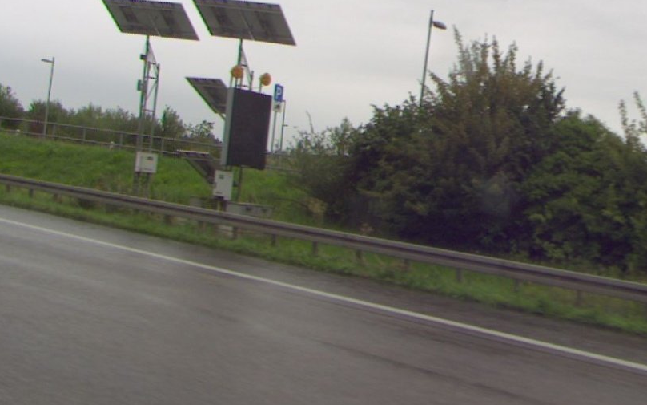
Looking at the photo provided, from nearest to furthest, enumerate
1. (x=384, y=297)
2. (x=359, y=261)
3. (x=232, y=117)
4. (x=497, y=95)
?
(x=384, y=297)
(x=359, y=261)
(x=497, y=95)
(x=232, y=117)

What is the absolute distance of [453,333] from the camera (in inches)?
393

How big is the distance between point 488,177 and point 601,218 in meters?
3.17

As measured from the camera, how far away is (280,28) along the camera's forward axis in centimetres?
2321

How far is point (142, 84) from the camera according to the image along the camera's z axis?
86.4 ft

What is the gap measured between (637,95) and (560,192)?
3297 millimetres

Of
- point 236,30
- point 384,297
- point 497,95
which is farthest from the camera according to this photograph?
point 236,30

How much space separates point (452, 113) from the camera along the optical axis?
20.0 metres

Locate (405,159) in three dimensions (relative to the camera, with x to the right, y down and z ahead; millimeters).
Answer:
(2233, -1122, 21486)

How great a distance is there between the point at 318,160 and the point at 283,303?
1323 centimetres

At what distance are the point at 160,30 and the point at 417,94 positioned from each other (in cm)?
901

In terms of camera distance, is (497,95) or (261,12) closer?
(497,95)

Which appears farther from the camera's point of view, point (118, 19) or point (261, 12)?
point (118, 19)

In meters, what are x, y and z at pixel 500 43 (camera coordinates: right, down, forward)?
(4.56, -4.00, 20.24)

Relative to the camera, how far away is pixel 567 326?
13.1 meters

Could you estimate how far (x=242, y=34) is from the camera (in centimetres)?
2394

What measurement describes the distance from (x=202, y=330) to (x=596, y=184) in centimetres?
1279

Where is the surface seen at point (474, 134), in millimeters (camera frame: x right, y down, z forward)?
(3745, -1647, 19549)

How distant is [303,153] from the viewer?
25.4 metres

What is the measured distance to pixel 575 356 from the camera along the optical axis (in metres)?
9.19

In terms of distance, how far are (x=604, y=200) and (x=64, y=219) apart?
525 inches

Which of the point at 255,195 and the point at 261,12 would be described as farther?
the point at 255,195

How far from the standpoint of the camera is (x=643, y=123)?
1794 cm
